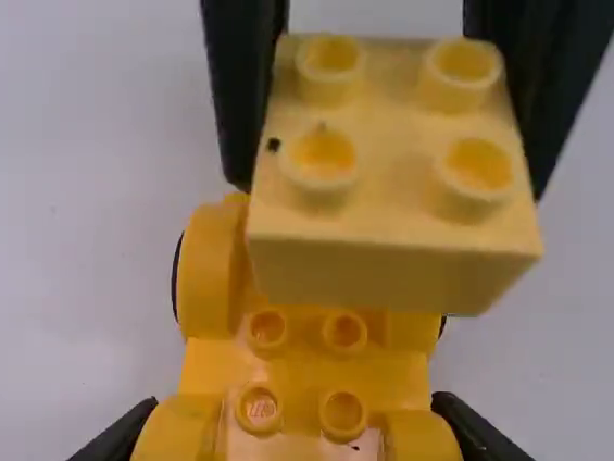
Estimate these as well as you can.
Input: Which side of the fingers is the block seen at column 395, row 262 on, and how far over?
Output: Should be 1.2 cm right.
